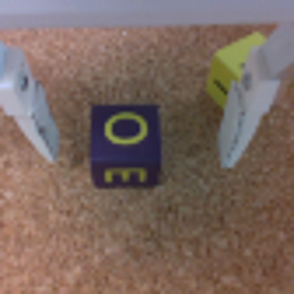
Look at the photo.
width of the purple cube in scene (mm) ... 32
